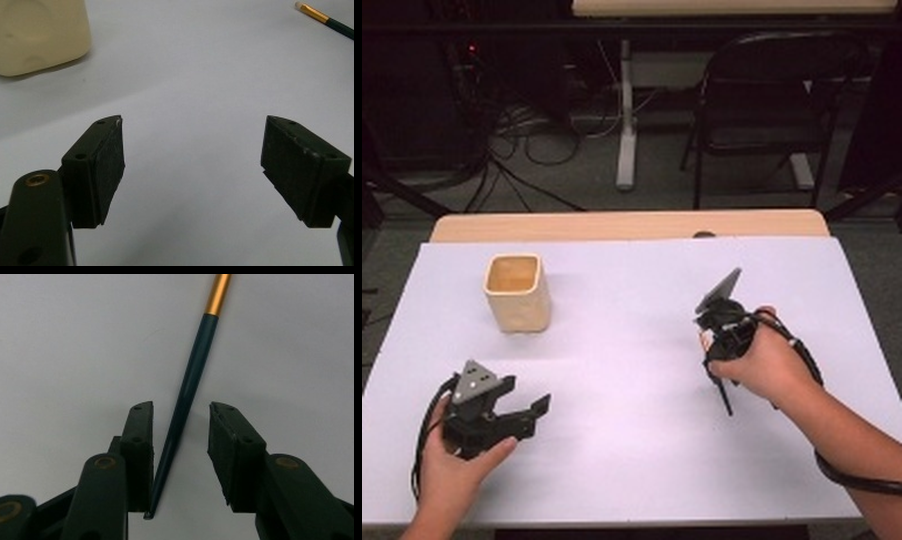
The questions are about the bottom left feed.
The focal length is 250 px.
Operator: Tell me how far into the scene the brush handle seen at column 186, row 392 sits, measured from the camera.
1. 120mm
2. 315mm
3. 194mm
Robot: 1.
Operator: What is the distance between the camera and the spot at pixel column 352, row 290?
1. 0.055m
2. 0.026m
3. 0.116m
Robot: 3.
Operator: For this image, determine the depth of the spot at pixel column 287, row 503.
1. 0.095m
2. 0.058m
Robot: 2.
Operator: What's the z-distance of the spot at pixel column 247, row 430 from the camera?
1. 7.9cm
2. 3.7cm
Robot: 1.
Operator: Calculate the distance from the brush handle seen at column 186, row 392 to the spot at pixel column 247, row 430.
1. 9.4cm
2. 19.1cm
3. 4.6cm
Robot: 3.
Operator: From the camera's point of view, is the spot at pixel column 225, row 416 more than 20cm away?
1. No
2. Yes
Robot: 1.
